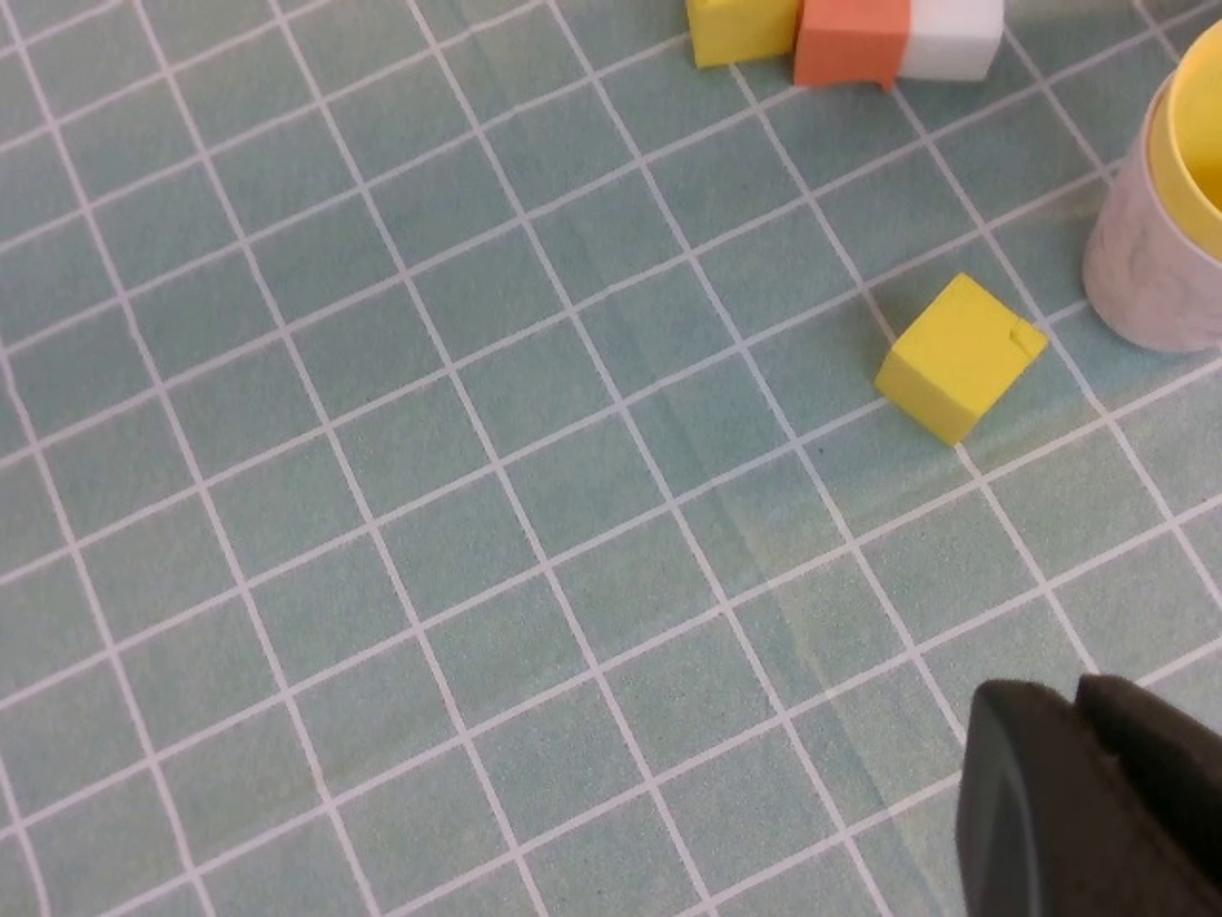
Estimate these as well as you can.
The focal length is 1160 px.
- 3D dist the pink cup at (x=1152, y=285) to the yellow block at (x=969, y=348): 5.5 cm
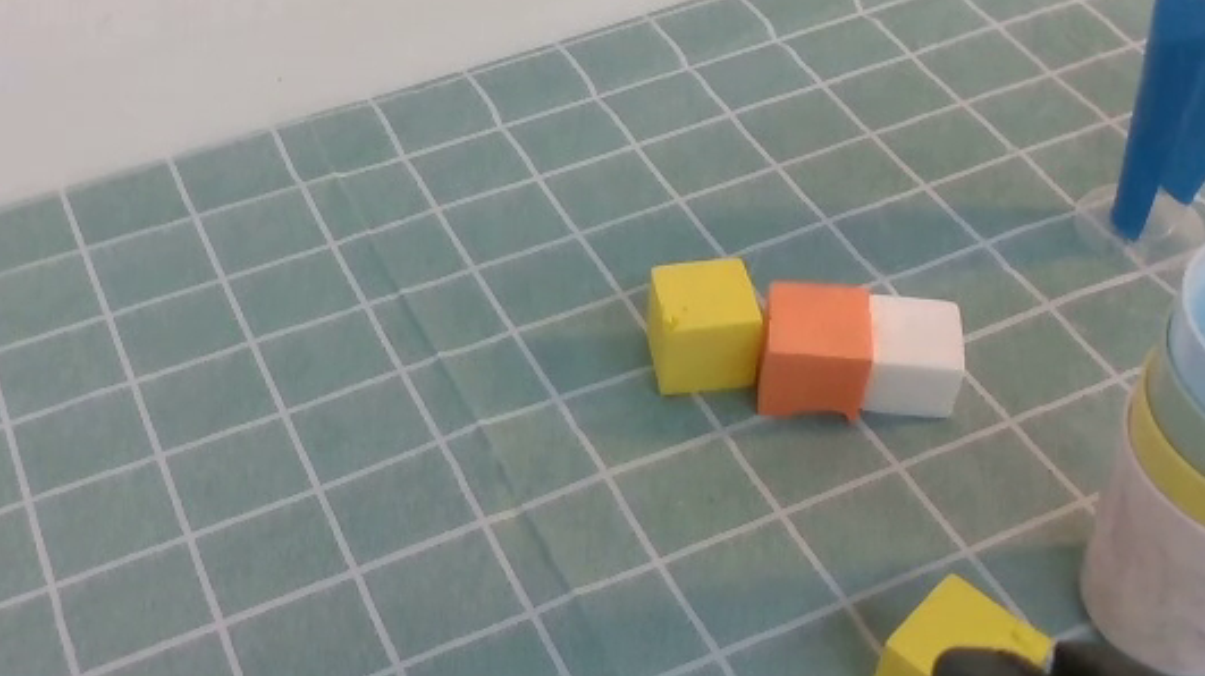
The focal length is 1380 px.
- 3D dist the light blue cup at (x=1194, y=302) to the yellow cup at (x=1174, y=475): 5.1 cm
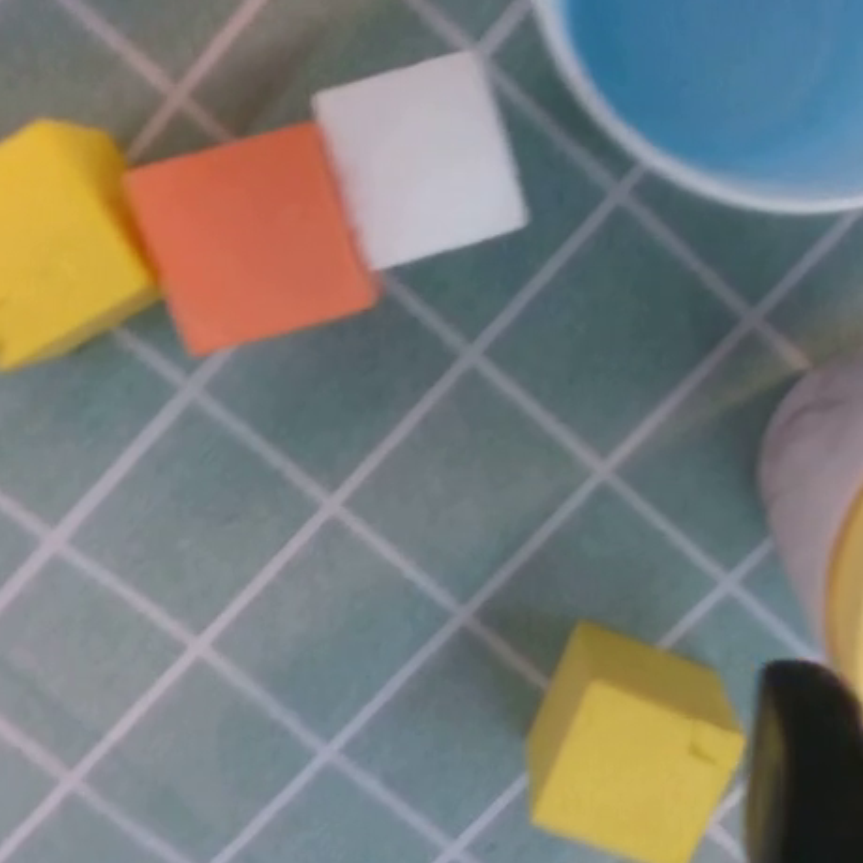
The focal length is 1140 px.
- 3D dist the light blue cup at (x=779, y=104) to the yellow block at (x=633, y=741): 13.7 cm
